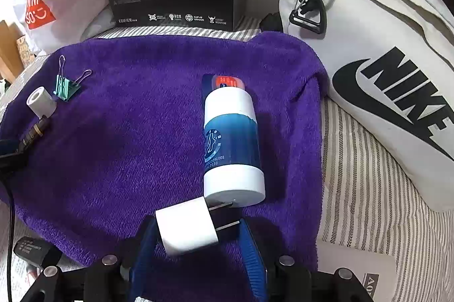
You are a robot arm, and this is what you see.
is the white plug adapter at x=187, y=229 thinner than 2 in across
Yes
